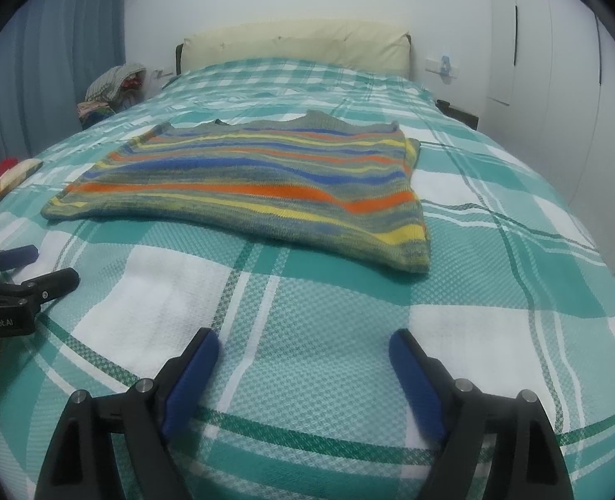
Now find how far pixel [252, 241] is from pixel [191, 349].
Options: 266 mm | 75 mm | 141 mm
75 mm
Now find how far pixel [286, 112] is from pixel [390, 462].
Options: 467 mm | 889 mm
467 mm
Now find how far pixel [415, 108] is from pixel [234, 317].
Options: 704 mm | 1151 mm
704 mm
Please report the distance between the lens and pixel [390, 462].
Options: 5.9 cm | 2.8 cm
5.9 cm
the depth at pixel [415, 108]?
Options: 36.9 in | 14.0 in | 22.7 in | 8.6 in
22.7 in
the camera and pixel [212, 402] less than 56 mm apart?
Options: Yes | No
No
